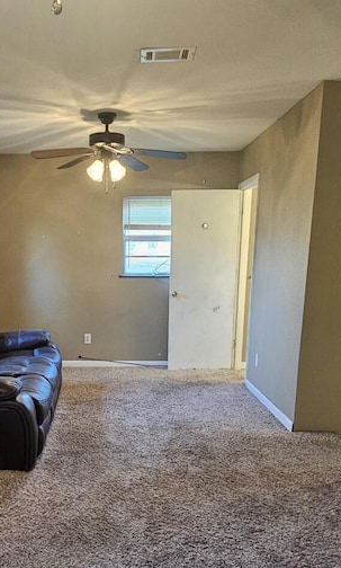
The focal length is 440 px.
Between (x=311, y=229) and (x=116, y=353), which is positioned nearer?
(x=311, y=229)

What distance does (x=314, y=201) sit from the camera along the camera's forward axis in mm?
3497

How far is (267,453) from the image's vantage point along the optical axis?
312 centimetres

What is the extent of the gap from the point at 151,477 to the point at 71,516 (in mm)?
637

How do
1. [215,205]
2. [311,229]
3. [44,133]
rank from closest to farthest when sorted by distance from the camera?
[311,229]
[44,133]
[215,205]

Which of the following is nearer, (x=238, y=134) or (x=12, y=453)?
(x=12, y=453)

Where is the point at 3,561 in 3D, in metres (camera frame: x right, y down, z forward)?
(-0.76, 1.28, 1.76)

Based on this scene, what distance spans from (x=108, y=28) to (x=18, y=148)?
2711 mm

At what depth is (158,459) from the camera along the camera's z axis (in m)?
2.90

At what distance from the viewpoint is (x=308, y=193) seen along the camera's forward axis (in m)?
3.58

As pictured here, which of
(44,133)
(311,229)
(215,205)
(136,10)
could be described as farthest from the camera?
(215,205)

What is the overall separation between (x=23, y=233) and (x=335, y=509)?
13.9 ft

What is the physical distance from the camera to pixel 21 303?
5223mm

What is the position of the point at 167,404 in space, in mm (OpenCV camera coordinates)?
(-57, 1155, 4054)

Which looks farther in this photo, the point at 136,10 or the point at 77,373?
the point at 77,373

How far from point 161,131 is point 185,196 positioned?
0.91 metres

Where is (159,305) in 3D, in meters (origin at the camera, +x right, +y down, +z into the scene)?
(-0.19, 0.32, 5.44)

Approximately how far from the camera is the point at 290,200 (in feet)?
12.9

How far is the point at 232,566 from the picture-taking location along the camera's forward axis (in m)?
1.89

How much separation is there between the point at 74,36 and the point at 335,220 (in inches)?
84.4

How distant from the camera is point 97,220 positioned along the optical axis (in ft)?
17.3

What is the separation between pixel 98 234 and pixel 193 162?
135 centimetres

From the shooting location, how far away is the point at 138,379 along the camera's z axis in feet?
15.8
